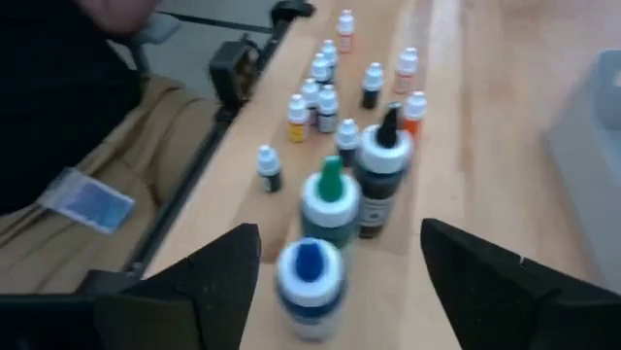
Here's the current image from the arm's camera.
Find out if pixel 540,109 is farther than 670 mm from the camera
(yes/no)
No.
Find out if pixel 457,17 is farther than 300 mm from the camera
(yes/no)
Yes.
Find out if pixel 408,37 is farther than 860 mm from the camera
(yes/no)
No.
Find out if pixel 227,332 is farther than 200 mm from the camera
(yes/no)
No.
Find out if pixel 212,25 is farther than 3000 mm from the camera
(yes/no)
No.
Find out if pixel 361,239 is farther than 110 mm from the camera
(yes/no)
Yes.
